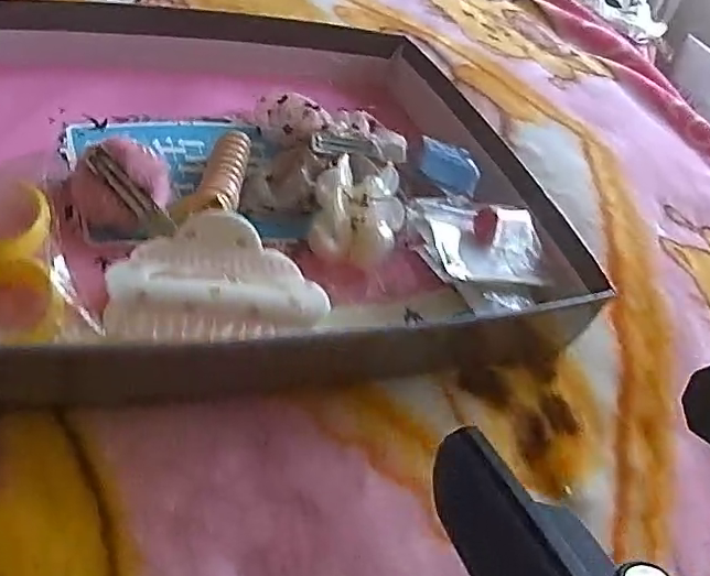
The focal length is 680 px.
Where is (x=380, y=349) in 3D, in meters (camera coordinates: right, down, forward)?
(0.009, 0.021, 0.238)

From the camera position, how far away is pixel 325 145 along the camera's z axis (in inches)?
12.32

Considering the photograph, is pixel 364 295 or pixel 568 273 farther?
pixel 568 273

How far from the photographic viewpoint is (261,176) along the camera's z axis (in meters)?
0.30

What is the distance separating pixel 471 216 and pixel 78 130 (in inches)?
7.44

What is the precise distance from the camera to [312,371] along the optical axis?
23.4 cm

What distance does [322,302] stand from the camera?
23.2 centimetres

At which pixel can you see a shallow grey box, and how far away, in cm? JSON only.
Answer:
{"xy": [223, 372], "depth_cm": 21.1}

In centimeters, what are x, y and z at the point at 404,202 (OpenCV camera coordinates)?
(2.2, -3.8, 30.2)

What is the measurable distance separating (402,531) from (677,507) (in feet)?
0.52

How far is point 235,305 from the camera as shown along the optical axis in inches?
8.68

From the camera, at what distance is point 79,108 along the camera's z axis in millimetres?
309

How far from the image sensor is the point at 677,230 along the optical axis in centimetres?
48.6

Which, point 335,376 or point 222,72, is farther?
point 222,72

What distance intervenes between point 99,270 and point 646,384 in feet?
0.90

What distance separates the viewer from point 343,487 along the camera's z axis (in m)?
0.23

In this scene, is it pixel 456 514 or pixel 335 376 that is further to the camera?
pixel 335 376

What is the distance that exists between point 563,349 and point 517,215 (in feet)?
0.22
